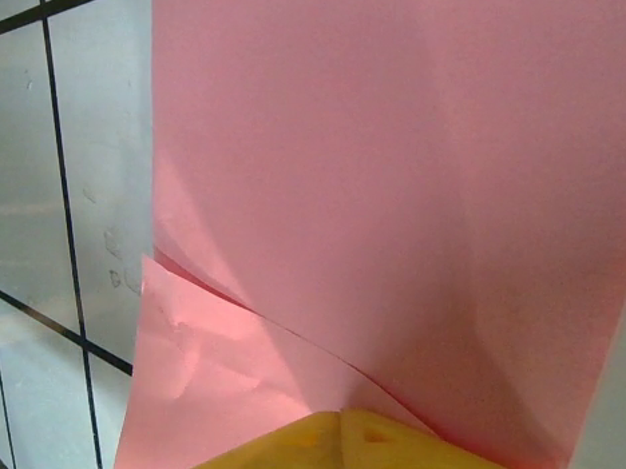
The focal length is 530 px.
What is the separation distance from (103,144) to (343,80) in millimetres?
82

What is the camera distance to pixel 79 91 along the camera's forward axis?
0.473 ft

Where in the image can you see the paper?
(436, 159)

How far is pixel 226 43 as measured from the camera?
0.100 meters

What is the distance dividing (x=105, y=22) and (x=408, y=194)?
0.094m

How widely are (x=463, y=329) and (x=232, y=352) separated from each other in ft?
0.178

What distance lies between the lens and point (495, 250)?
0.229 ft

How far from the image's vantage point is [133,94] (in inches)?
4.95

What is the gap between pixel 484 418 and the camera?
0.075 metres

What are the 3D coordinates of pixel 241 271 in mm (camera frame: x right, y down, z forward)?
(-14, 8, 108)

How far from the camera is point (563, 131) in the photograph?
0.062 meters

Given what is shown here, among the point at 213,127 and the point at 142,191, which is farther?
the point at 142,191

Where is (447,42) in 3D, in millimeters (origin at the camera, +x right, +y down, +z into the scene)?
(18, -26, 70)

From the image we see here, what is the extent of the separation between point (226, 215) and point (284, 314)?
0.078 ft

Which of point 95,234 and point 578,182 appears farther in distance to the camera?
point 95,234

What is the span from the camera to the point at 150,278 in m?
0.130

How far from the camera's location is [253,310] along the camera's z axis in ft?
0.351

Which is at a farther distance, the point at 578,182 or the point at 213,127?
the point at 213,127
